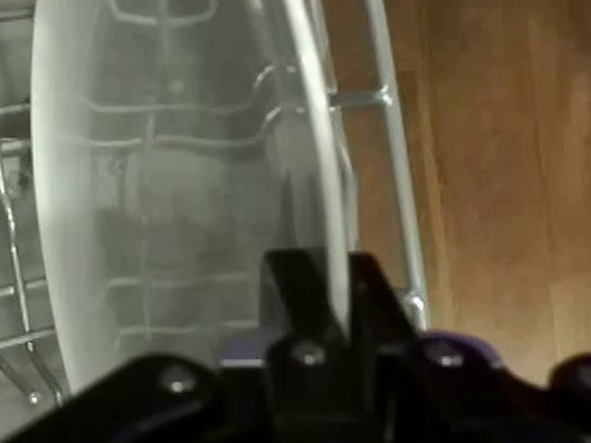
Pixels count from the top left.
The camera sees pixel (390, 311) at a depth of 5.8 in.
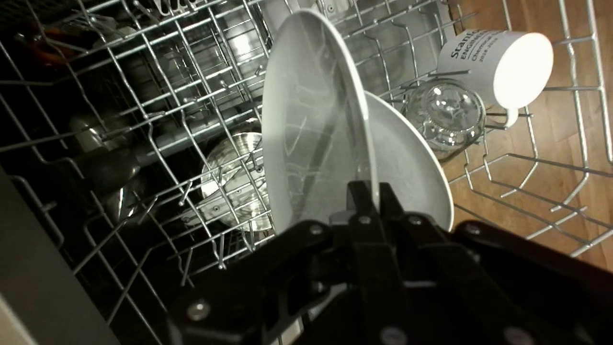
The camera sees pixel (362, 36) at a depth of 17.7 in.
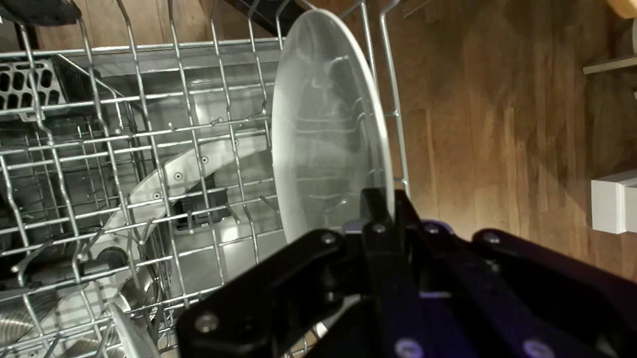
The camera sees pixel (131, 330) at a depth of 10.8 in.
